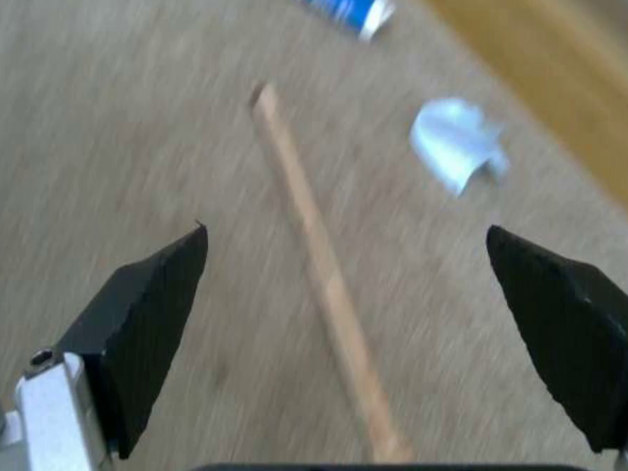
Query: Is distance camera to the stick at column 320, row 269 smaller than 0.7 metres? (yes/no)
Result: Yes.
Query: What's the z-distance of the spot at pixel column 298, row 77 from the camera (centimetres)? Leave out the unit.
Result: 45.6
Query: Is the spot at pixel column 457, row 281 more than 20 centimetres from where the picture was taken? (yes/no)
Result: Yes.
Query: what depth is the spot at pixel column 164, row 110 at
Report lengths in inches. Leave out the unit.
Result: 14.3
